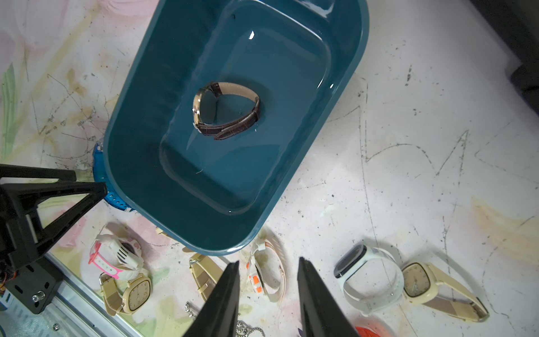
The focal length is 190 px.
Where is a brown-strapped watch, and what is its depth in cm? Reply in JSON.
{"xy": [205, 101], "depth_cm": 19.4}
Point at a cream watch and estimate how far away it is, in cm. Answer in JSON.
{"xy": [425, 277], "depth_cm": 18.6}
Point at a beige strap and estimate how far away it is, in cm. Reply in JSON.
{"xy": [206, 273], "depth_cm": 24.2}
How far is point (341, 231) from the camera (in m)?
0.22
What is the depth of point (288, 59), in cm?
20.5
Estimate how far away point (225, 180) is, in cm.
22.6
